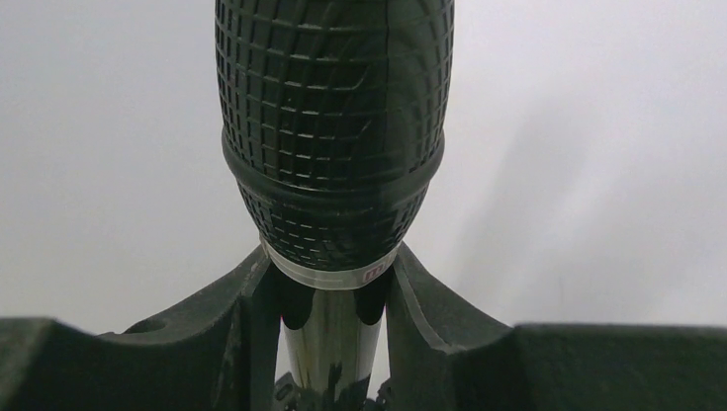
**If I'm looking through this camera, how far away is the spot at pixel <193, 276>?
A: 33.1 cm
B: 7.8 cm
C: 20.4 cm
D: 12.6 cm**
A: 33.1 cm

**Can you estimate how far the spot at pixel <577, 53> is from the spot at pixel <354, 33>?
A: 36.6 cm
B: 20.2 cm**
B: 20.2 cm

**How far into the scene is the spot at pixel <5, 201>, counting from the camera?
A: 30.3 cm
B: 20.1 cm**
A: 30.3 cm

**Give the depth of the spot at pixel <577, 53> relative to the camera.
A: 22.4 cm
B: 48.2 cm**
A: 22.4 cm

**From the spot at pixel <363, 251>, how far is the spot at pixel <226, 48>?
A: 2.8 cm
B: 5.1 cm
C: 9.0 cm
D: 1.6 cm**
B: 5.1 cm

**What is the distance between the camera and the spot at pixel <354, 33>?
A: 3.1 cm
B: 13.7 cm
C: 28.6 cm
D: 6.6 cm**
D: 6.6 cm

